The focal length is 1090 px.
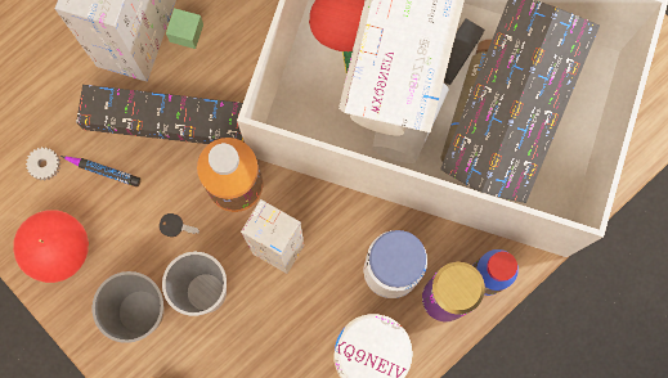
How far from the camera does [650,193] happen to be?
197.8cm

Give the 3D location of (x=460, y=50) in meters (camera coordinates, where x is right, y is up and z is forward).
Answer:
(0.146, 0.160, 1.256)

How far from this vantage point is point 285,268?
1.17m

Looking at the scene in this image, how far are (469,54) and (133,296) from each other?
470mm

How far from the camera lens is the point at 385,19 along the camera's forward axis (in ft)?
3.53

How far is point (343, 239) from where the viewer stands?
1238 millimetres

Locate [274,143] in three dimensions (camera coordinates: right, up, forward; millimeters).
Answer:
(-61, 48, 1137)

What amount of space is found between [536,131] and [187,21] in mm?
427

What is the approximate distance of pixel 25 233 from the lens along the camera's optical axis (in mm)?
1170

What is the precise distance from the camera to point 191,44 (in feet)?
4.14

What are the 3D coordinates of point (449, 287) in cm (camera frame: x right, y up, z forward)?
(11.6, -9.9, 109.5)

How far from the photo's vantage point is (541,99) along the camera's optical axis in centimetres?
107.2

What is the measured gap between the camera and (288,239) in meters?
1.06

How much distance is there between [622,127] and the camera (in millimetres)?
1116
